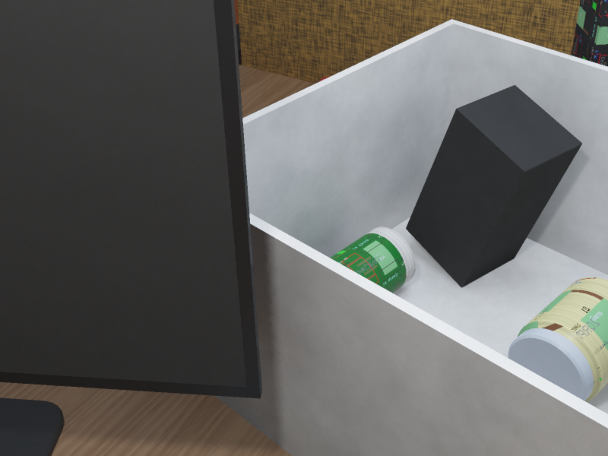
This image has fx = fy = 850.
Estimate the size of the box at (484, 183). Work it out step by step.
Real span: about 19.0 cm
Edges: (438, 262), (534, 101)
Span in pixels = sqrt((534 - 438)^2 + (262 - 101)^2) = 187 px
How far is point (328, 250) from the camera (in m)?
0.887
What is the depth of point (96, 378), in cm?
59.9
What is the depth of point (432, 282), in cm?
88.4
